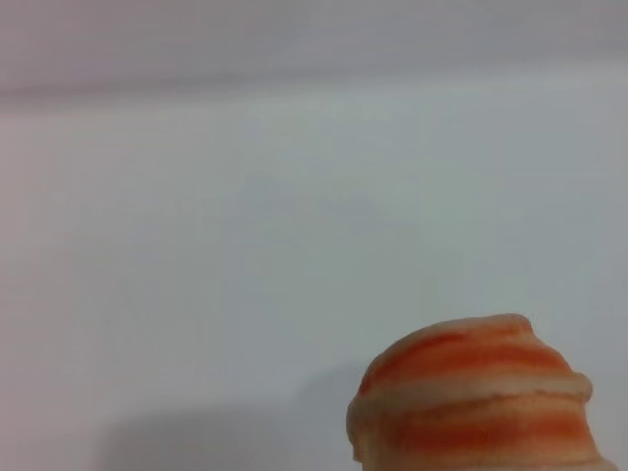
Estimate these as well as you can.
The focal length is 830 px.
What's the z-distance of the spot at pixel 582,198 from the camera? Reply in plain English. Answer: The z-distance from the camera to the spot at pixel 582,198 is 41.8 cm.
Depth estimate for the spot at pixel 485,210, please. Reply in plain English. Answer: Along the camera's viewing axis, the spot at pixel 485,210 is 41.0 cm out.
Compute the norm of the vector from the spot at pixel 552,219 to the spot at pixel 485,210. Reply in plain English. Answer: Taking depth into account, the spot at pixel 552,219 and the spot at pixel 485,210 are 3.3 cm apart.
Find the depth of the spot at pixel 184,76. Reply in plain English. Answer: The photo places the spot at pixel 184,76 at a depth of 41.5 cm.
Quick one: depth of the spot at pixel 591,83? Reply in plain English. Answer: The photo places the spot at pixel 591,83 at a depth of 46.1 cm.
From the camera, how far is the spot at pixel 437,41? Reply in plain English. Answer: From the lens, the spot at pixel 437,41 is about 42.6 cm away.
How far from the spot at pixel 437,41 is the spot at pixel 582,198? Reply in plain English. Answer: A straight line from the spot at pixel 582,198 to the spot at pixel 437,41 would be 10.8 cm long.
